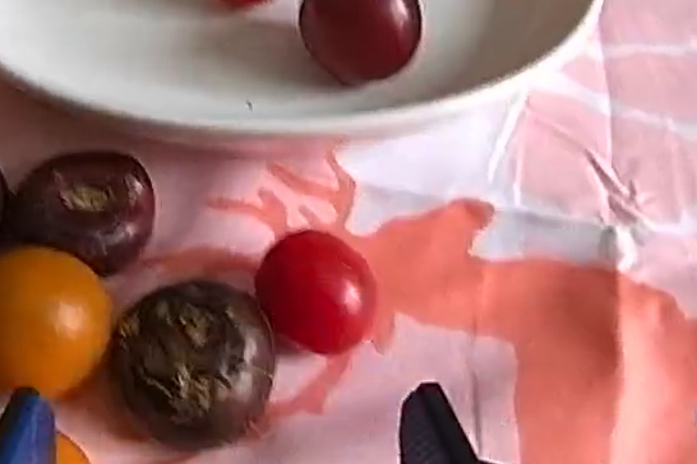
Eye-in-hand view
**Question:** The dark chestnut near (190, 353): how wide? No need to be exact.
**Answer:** 38 mm

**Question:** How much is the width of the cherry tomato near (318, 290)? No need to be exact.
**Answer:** 30 mm

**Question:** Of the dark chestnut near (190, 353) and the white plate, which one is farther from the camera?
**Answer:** the white plate

